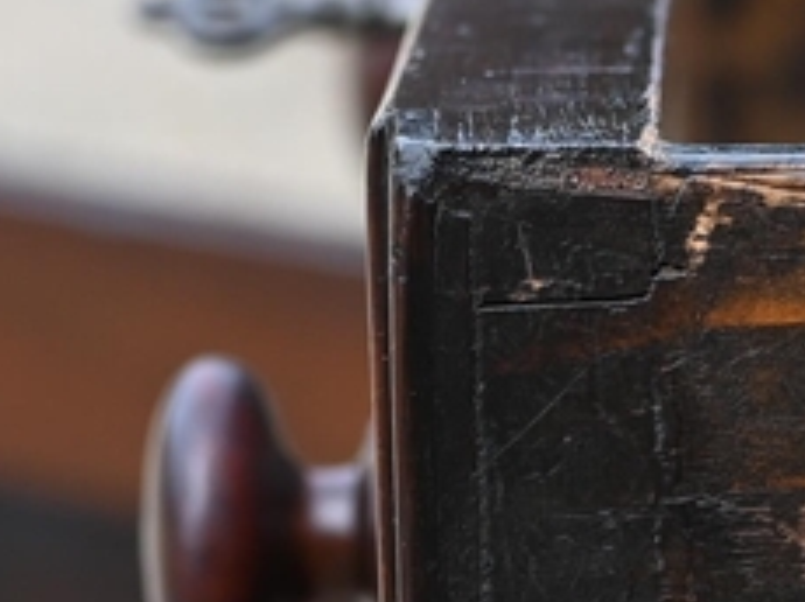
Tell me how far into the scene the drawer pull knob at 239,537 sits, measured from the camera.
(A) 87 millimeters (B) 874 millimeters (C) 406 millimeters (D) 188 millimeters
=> C
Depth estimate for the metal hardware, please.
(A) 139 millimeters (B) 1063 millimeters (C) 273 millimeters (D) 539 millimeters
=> D
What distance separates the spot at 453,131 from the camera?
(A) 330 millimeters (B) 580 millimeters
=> A
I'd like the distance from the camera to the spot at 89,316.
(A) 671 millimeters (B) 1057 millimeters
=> A
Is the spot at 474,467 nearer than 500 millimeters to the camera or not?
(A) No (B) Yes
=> B
